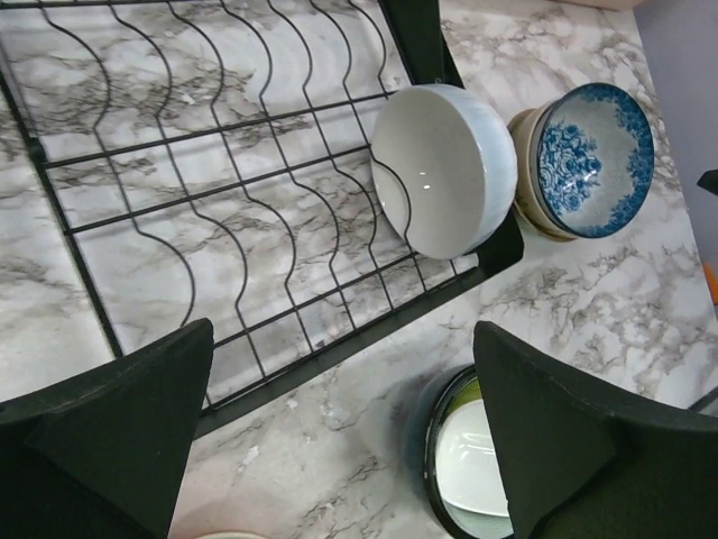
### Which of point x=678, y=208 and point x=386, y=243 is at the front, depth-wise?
Point x=386, y=243

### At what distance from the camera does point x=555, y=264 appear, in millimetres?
463 millimetres

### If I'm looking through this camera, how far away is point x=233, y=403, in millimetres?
288 millimetres

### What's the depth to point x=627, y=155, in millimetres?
371 millimetres

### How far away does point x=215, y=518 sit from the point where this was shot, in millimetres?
272 millimetres

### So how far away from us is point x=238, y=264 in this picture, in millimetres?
303 millimetres

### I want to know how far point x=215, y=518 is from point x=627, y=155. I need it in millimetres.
419 millimetres

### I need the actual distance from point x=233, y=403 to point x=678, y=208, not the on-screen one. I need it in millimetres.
638 millimetres

